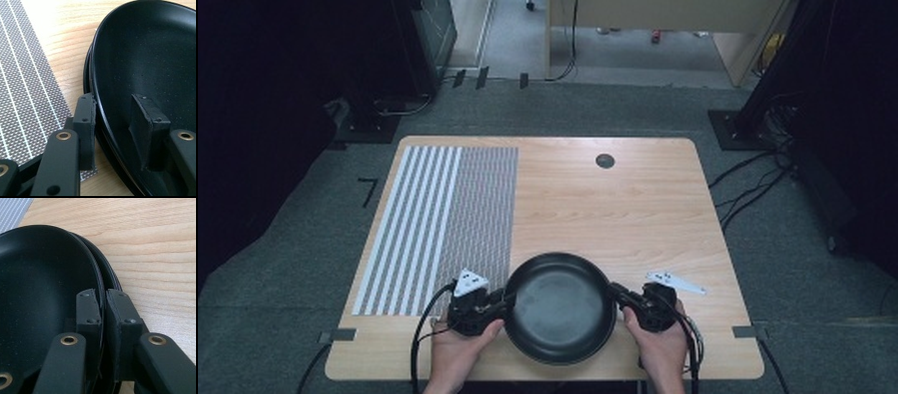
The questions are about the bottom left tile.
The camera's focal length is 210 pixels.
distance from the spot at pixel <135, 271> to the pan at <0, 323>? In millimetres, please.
Approximately 127 millimetres.
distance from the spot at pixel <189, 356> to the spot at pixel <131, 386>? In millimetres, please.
Approximately 38 millimetres.
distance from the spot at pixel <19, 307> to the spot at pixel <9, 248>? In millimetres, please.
Approximately 64 millimetres.
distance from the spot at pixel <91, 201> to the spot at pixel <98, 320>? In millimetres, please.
Approximately 207 millimetres.
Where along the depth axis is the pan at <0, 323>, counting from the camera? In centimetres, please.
Approximately 18.4 centimetres.
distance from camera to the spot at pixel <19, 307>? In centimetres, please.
Approximately 18.4 centimetres.
